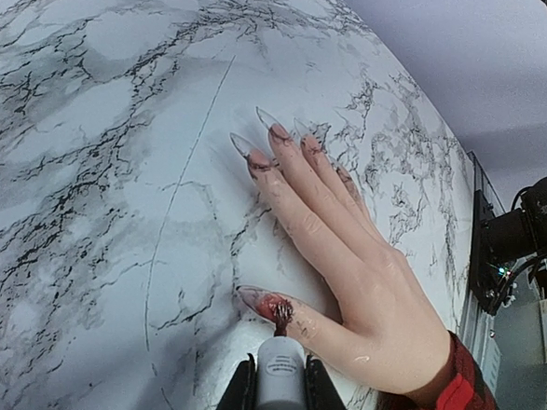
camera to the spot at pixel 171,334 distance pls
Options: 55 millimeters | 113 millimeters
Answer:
113 millimeters
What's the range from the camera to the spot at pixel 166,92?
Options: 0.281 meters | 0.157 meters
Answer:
0.157 meters
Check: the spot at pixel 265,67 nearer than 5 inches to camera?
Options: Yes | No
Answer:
No
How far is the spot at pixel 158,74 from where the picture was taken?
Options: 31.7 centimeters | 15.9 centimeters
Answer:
15.9 centimeters
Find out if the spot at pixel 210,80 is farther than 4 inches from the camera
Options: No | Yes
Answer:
Yes
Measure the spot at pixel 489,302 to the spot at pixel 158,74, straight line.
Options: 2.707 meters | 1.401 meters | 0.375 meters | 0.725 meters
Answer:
0.375 meters
